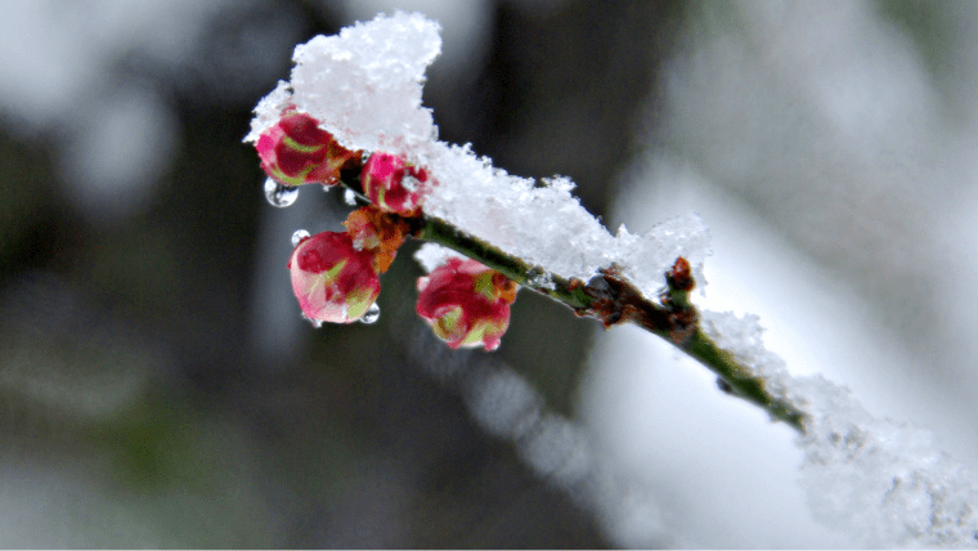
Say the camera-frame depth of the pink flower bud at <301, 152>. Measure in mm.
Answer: 37 mm
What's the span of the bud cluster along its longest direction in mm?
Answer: 23 mm
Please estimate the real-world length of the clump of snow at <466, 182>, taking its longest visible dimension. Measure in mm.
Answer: 31 mm
